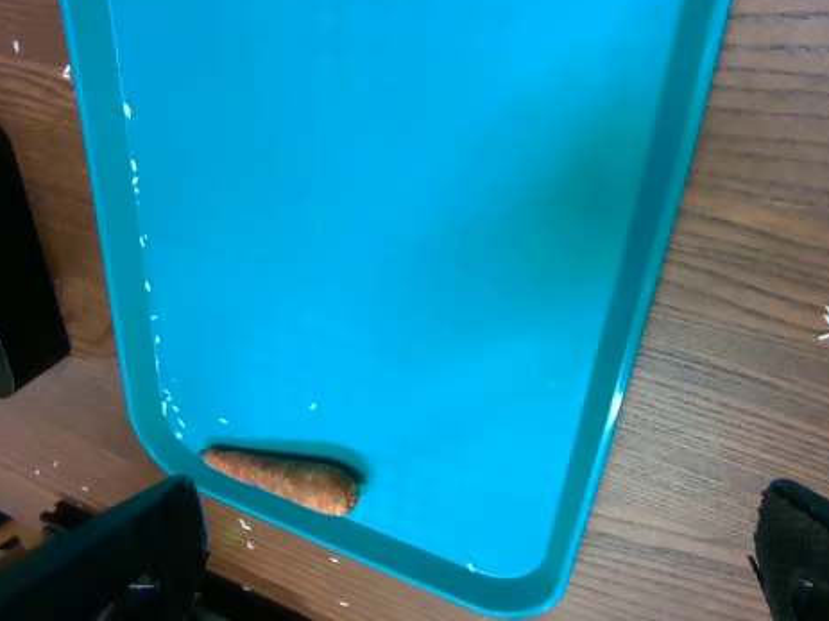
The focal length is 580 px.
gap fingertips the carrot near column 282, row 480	28.5 cm
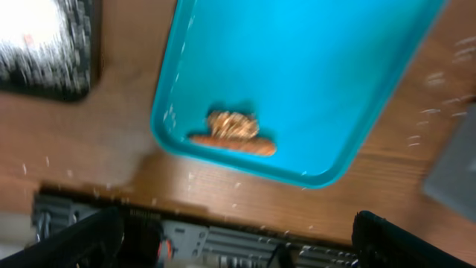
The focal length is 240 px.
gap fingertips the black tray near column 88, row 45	28.7 cm
